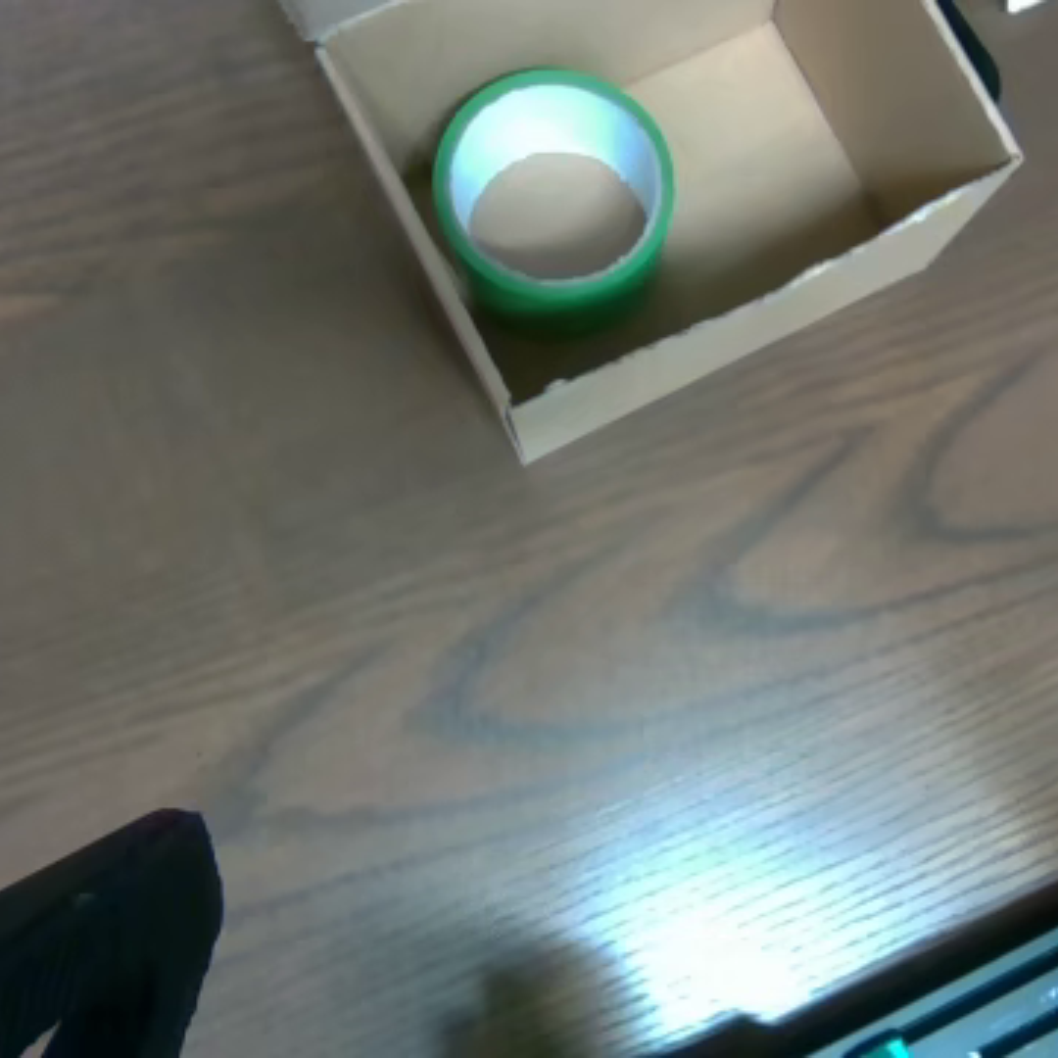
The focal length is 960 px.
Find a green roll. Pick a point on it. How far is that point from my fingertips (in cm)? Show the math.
Where the fingertips would meet: pixel (641, 869), depth ≈ 9.5 cm
Green roll: pixel (548, 113), depth ≈ 37.5 cm
Ahead = object depth - fingertip depth = 37.5 - 9.5 = 28.0 cm
Right of the fingertips ≈ -4.0 cm
Down from the fingertips ≈ -19.9 cm
Total distance = sqrt(ahead^2 + right^2 + down^2) = sqrt(28.0^2 + (-4.0)^2 + (-19.9)^2) = 34.6 cm
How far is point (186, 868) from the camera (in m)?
0.091
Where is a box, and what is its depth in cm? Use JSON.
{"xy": [815, 101], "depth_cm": 41.6}
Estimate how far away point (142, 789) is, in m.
0.366
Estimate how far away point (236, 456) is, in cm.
38.3
